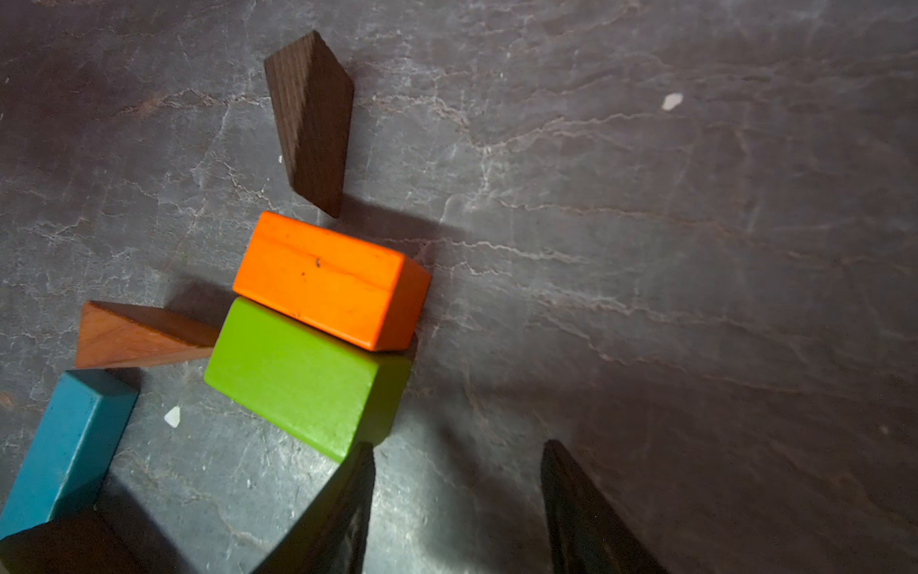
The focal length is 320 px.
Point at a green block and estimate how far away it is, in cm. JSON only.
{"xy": [326, 389], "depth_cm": 9.9}
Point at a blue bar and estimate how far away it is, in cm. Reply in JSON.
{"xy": [84, 421], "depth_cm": 13.7}
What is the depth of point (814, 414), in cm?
9.4
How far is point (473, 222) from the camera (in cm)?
12.9
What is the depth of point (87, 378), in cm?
14.7
